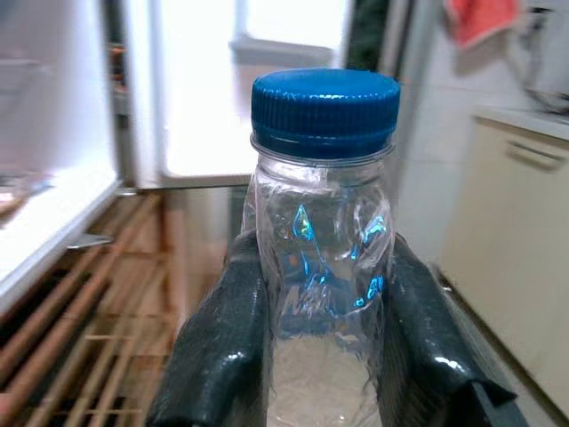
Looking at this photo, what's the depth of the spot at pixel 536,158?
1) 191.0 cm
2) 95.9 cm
2) 95.9 cm

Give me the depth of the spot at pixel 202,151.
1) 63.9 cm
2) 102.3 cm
1) 63.9 cm

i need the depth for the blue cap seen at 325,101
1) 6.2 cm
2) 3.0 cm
1) 6.2 cm

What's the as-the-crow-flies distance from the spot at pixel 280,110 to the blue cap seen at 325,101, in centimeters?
0.8 cm

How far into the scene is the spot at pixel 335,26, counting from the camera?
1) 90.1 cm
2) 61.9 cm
2) 61.9 cm

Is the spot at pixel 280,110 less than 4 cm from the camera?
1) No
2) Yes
1) No

